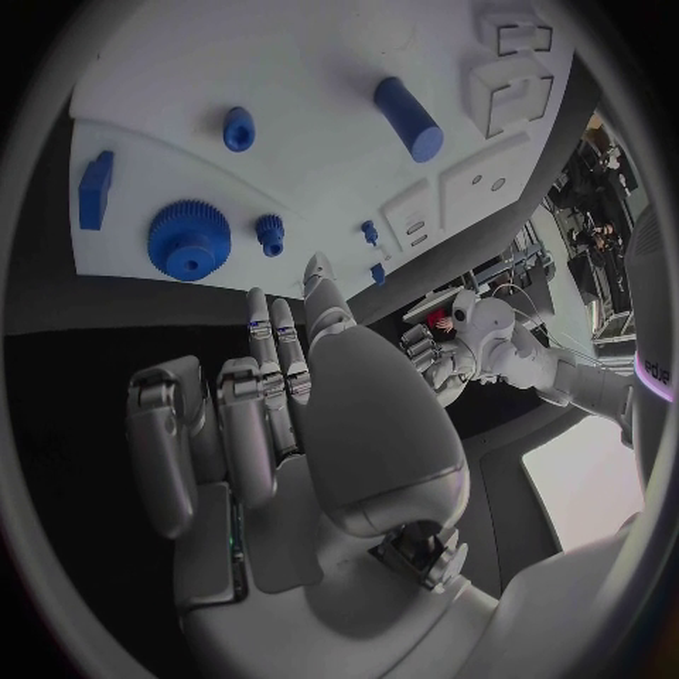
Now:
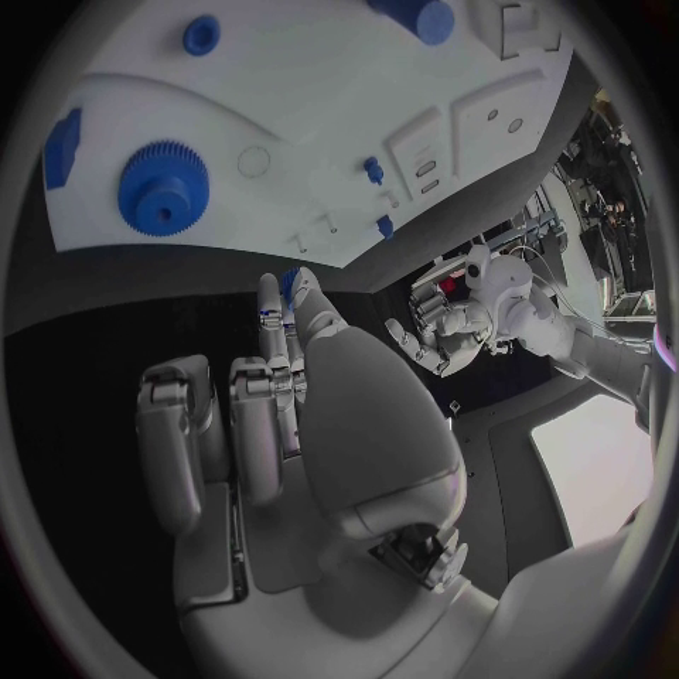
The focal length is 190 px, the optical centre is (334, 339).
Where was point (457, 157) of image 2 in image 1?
[443, 216]
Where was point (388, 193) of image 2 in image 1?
[381, 247]
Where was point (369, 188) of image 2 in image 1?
[365, 245]
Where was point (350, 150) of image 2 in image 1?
[350, 217]
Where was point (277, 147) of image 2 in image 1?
[290, 216]
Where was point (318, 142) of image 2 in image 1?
[324, 212]
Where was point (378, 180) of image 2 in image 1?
[373, 241]
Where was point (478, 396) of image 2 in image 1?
[469, 425]
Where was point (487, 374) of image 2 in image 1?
[477, 402]
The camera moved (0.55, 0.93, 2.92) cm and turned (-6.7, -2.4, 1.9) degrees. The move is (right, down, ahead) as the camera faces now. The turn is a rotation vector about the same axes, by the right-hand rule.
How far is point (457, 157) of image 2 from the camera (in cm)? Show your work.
In image 1: (443, 216)
Lens distortion: too large to triangulate
Estimated depth ≈ 14.5 cm
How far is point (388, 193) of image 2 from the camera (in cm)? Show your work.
In image 1: (381, 247)
Lens distortion: too large to triangulate
Estimated depth ≈ 19.2 cm
